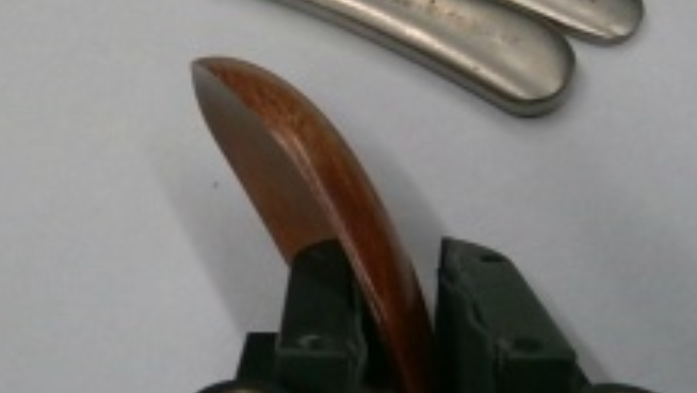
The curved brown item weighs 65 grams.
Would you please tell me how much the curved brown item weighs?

The curved brown item weighs 65 grams.

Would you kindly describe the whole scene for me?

A dark two-fingered gripper reaches in from the bottom of the view, with a curved, glossy brown object between its fingers. Two silver metal handles with rounded ends lie near the top, and everything is set against a plain light grey surface.

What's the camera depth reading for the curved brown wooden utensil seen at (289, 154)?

About 9 cm.

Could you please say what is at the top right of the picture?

There are the rounded ends of two silver metal handles, probably from cutlery.

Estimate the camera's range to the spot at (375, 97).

About 13 cm.

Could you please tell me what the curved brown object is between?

The two dark gripper fingers.

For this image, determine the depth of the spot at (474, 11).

About 13 cm.

